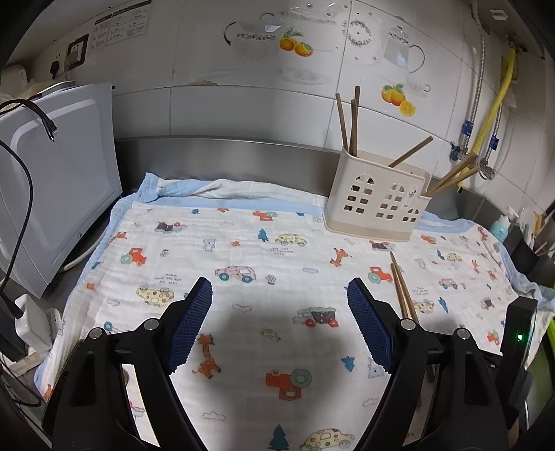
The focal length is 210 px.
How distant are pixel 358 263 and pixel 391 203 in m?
0.121

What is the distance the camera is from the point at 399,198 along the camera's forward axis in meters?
0.327

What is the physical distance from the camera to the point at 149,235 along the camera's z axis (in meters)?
0.295

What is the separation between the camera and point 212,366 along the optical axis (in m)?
0.167

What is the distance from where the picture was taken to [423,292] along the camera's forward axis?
277 millimetres

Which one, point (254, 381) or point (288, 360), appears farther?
point (288, 360)

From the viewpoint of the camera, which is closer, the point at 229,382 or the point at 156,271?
the point at 229,382

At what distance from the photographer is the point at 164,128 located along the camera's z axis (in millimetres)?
373

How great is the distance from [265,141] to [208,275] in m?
0.275

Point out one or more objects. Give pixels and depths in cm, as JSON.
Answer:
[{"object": "cartoon-print cloth", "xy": [243, 243], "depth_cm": 31.8}, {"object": "beige utensil holder", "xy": [376, 203], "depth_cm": 33.7}, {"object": "steel bench", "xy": [222, 156], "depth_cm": 39.6}]

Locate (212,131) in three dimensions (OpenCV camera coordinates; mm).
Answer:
(-137, -189, 391)

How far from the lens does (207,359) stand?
172 mm

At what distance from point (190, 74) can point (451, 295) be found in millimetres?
638

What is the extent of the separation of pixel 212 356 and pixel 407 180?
368 millimetres

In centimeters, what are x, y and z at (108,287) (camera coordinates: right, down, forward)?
(-22.3, 8.3, 20.2)

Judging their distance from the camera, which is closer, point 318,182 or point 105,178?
point 105,178

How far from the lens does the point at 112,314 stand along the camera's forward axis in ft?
0.580

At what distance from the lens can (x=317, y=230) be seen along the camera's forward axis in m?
0.376
